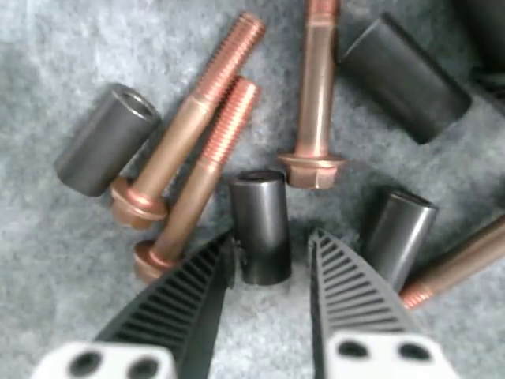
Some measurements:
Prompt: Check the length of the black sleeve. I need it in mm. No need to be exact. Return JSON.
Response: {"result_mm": 39}

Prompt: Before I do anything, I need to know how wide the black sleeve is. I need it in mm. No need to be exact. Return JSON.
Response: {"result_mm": 18}

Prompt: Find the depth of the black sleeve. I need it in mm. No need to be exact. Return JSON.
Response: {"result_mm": 116}

